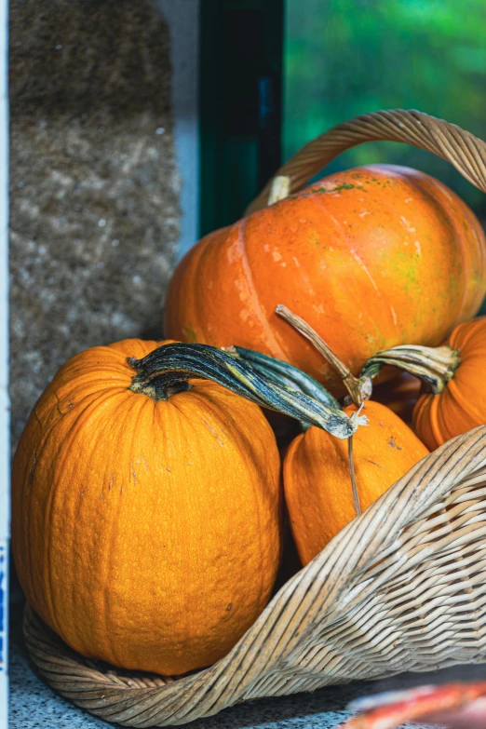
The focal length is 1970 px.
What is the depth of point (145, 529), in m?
1.428
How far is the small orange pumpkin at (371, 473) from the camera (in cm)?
145.0
